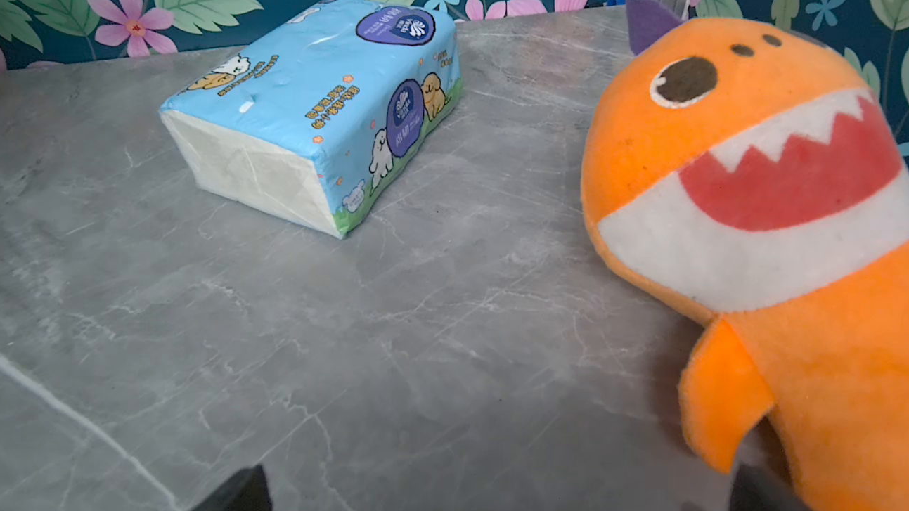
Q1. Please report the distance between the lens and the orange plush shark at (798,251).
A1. 14.8 centimeters

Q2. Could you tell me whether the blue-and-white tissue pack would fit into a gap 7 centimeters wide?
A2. no

